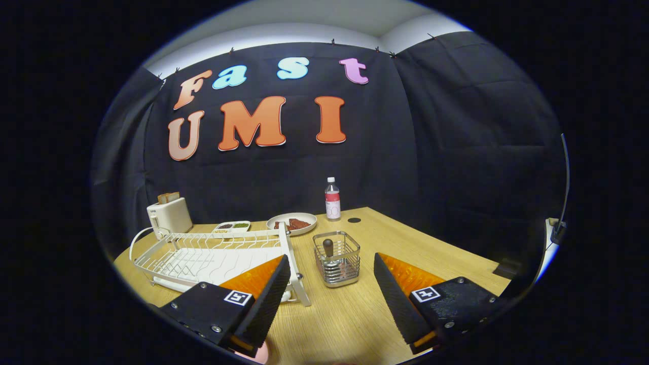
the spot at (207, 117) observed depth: 60.0 centimeters
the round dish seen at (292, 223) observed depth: 61.2 centimeters
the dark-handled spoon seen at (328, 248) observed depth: 26.7 centimeters
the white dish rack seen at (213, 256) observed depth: 32.9 centimeters
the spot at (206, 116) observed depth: 59.8 centimeters
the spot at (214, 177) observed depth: 66.4 centimeters
